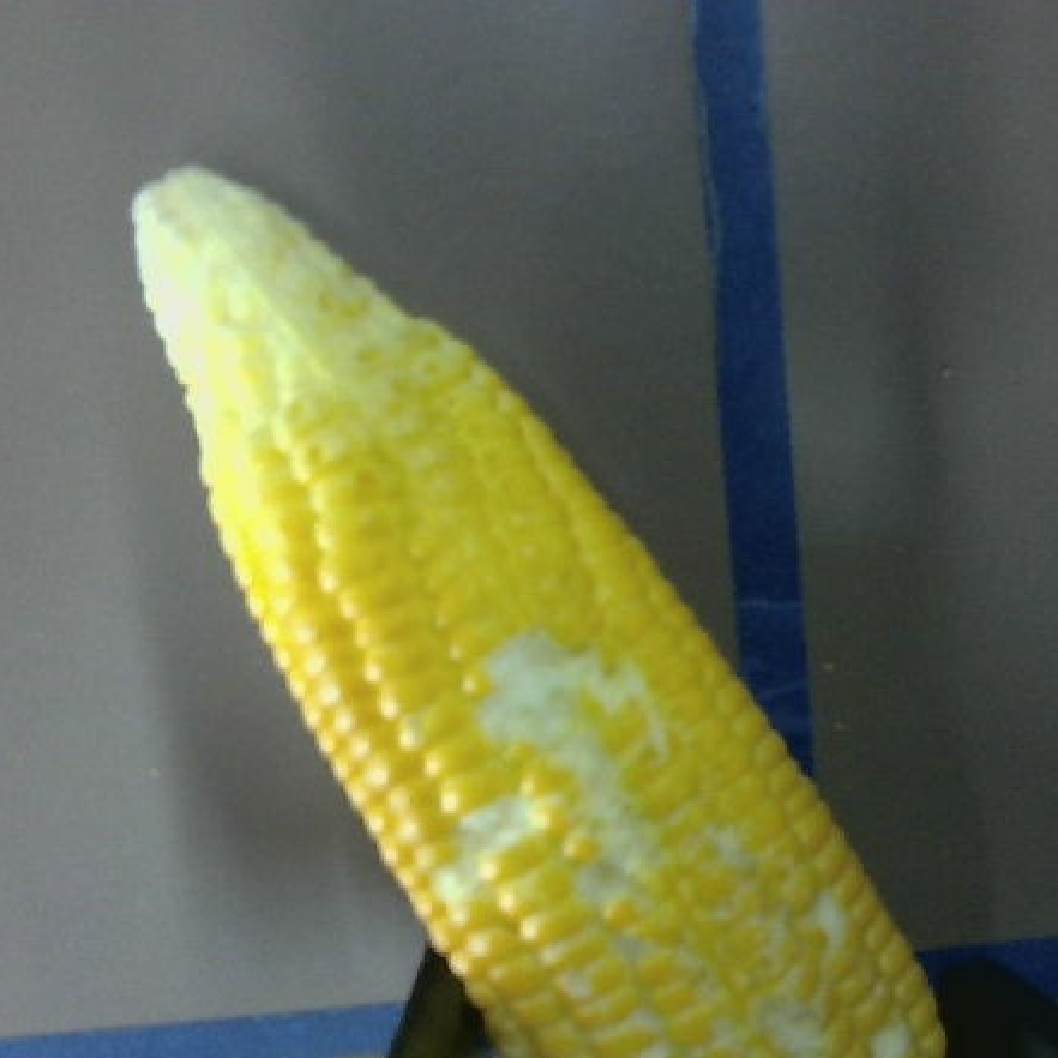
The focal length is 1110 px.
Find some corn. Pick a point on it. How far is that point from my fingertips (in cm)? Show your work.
Where the fingertips would meet: pixel (714, 979), depth ≈ 16.0 cm
Corn: pixel (672, 941), depth ≈ 11.6 cm
Forward = object depth - fingertip depth = 11.6 - 16.0 = -4.4 cm
Right of the fingertips ≈ -0.8 cm
Down from the fingertips ≈ -2.0 cm
Total distance = sqrt(forward^2 + right^2 + down^2) = sqrt((-4.4)^2 + (-0.8)^2 + (-2.0)^2) = 4.9 cm
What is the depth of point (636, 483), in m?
0.163
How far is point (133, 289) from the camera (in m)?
0.158
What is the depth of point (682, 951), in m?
0.116
